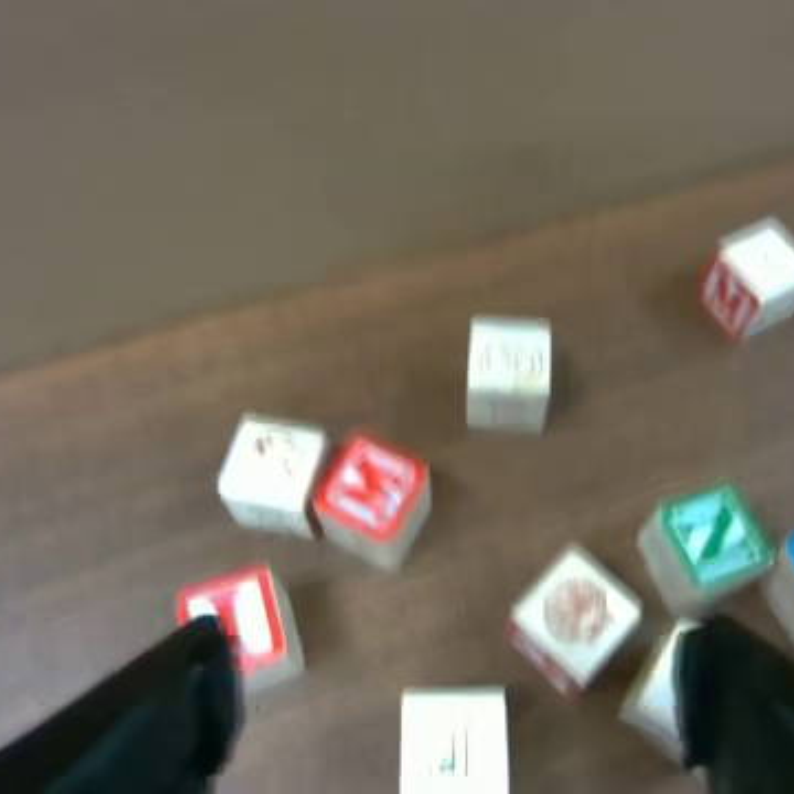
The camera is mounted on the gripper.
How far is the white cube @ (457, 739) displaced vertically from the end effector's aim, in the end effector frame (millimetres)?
Down 103 mm.

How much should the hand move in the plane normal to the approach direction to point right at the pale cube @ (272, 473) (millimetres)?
Left 66 mm and down 57 mm.

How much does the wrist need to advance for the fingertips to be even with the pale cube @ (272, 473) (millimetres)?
Around 136 mm.

